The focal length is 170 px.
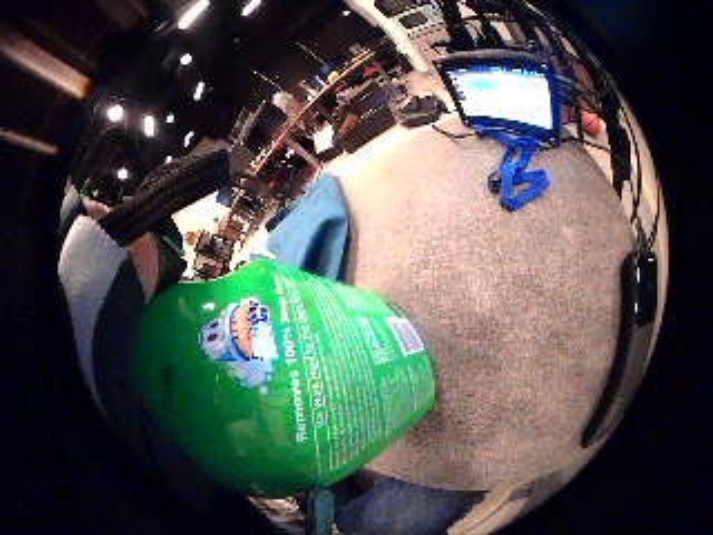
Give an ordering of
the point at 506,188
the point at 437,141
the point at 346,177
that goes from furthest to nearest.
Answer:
1. the point at 346,177
2. the point at 437,141
3. the point at 506,188

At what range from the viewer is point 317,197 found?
29.0 centimetres

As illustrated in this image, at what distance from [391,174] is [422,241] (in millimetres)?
127

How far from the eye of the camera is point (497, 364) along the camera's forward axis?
0.09m

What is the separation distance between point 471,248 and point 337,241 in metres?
0.15

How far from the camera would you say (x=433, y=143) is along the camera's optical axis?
7.93 inches

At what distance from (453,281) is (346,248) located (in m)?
0.14

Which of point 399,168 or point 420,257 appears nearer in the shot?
point 420,257

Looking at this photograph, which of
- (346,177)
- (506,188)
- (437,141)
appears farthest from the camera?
(346,177)

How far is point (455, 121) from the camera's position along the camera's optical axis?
0.616ft

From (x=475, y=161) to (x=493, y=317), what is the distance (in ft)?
0.54

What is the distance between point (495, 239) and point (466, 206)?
0.151ft

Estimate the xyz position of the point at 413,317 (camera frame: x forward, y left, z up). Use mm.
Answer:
(145, -47, -55)

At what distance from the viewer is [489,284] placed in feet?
0.37

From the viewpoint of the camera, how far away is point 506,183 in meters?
0.11

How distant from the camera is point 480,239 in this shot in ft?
0.42

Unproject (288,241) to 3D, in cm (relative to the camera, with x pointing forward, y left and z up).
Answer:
(24.9, 11.4, 2.5)

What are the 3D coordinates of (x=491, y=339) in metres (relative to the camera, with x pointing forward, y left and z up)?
(0.097, -0.096, -0.061)

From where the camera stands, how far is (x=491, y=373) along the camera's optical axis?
0.282 ft

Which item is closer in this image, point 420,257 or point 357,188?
point 420,257

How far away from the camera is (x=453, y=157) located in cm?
17.3

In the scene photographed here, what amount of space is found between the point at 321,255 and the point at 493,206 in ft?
0.63
